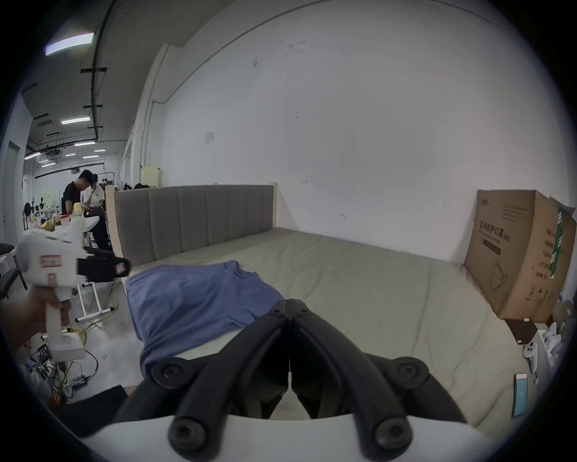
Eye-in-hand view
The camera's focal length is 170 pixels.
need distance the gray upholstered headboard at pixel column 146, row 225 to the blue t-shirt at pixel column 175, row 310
Estimated: 486 mm.
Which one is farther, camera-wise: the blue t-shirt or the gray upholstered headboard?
Farther: the gray upholstered headboard
